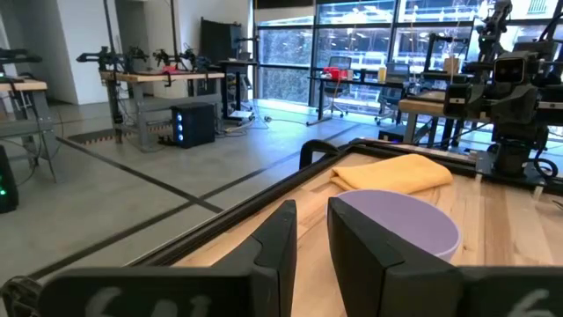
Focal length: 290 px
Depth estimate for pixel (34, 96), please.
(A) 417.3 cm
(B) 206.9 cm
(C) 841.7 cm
(B) 206.9 cm
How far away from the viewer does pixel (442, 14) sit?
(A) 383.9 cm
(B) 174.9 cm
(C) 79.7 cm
(A) 383.9 cm
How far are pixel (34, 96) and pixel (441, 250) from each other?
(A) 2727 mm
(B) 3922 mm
(A) 2727 mm
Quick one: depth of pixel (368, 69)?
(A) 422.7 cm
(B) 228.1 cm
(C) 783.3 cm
(A) 422.7 cm
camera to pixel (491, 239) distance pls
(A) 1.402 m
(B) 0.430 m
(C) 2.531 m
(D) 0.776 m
(B) 0.430 m
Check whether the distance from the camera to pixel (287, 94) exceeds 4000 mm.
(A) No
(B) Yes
(B) Yes
